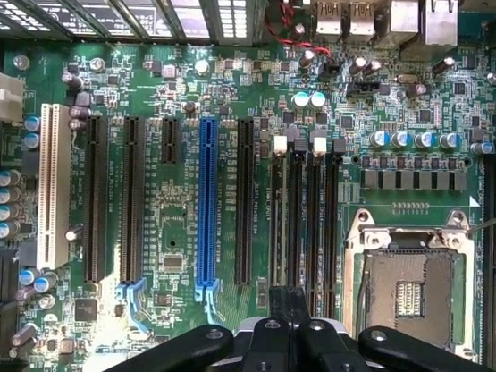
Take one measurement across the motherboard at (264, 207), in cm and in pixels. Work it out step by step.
Physical span ≈ 26.7 cm
Opposite edges: (12, 207), (482, 207)
Span in pixels = 482 - 12 = 470 px
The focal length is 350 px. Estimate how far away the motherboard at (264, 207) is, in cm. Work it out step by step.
Distance from the camera = focal length · physical span / span in pixels = 350 · 26.7 / 470 = 19.9 cm
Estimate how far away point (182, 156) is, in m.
0.20
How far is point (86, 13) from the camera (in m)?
0.16
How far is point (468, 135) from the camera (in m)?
0.20
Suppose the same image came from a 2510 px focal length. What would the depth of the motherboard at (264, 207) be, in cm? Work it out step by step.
Distance from the camera = focal length · physical span / span in pixels = 2510 · 26.7 / 470 = 142.6 cm
